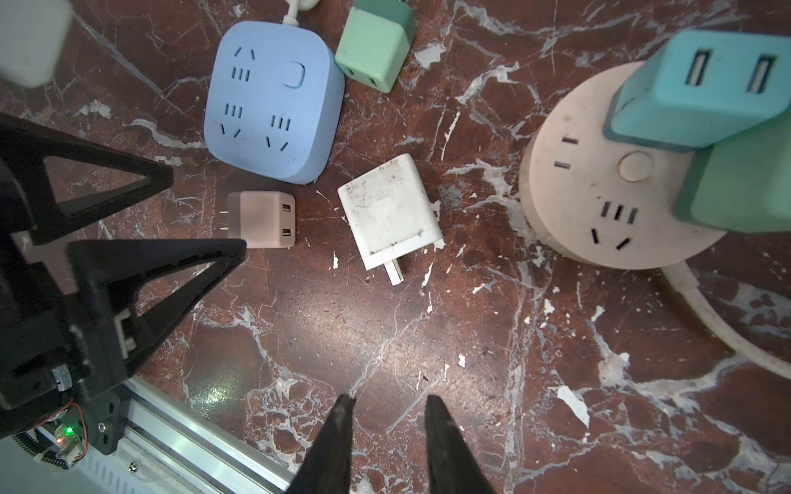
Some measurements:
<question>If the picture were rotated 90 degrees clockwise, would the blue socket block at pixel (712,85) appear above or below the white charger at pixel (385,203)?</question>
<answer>below</answer>
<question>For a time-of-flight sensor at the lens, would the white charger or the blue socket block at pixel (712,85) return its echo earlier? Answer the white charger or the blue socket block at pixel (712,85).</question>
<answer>the blue socket block</answer>
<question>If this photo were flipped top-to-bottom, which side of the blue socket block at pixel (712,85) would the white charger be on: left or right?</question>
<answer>left</answer>
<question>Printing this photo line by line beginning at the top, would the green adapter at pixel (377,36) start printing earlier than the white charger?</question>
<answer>yes</answer>
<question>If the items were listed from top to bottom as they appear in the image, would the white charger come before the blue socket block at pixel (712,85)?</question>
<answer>no</answer>
